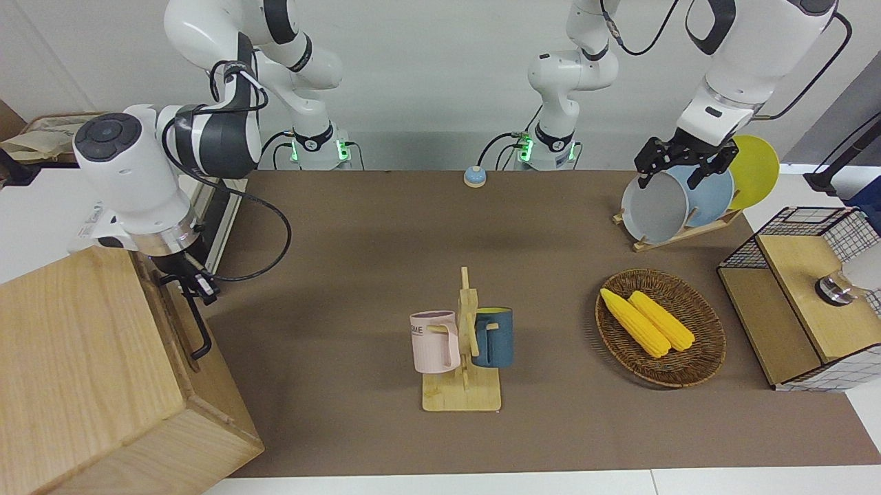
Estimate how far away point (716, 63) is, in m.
0.585
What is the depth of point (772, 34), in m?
0.500
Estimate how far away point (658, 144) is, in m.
0.685
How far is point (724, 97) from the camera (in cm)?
57.7
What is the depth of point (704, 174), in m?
0.735
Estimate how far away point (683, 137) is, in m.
0.661
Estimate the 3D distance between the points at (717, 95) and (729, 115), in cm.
3.2
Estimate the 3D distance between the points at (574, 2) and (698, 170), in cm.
55.2
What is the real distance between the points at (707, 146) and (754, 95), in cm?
9.7
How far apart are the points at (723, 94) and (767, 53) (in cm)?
6.8
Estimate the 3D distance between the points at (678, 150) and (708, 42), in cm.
16.5
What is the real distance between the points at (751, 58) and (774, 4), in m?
0.060
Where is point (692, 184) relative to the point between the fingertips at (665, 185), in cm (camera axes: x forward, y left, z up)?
-1.0, -4.4, 0.0
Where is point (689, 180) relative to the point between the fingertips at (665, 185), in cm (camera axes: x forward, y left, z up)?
-0.1, -4.4, 0.9
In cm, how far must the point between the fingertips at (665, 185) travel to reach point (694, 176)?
4.9
